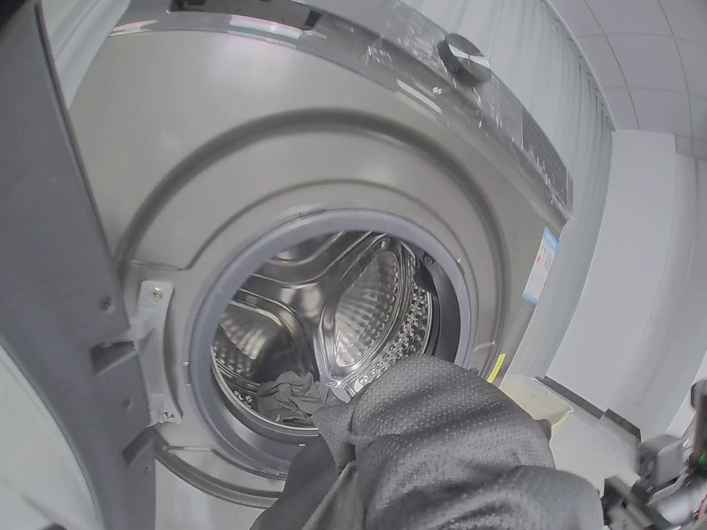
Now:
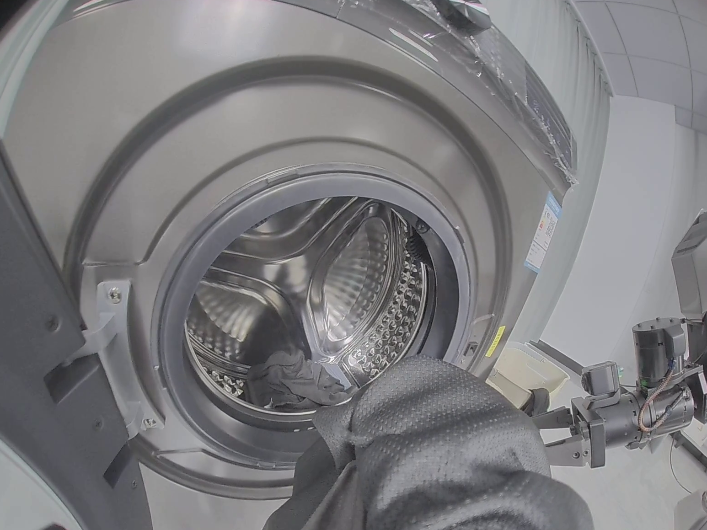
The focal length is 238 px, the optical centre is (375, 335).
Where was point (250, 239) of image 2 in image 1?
[271, 264]
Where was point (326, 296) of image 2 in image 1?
[337, 322]
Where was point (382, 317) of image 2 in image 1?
[389, 345]
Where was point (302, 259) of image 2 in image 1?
[317, 286]
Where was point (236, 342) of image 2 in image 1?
[248, 359]
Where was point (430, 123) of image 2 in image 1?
[436, 169]
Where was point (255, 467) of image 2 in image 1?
[260, 474]
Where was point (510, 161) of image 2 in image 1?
[507, 201]
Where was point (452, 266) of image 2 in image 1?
[455, 296]
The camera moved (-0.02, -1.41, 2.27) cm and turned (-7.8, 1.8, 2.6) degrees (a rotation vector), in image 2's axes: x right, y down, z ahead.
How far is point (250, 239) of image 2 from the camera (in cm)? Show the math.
Same point in image 1: (271, 264)
Lens distortion: too large to triangulate
Depth ≈ 37.0 cm
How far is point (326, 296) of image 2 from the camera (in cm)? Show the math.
Same point in image 1: (337, 322)
Lens distortion: small
With the camera's turn undone = (337, 322) rotated by (7.8, -1.8, -2.6) degrees = (327, 291)
Parallax in y = 291 − 296 = -5 px, too small to triangulate
Depth ≈ 49.7 cm
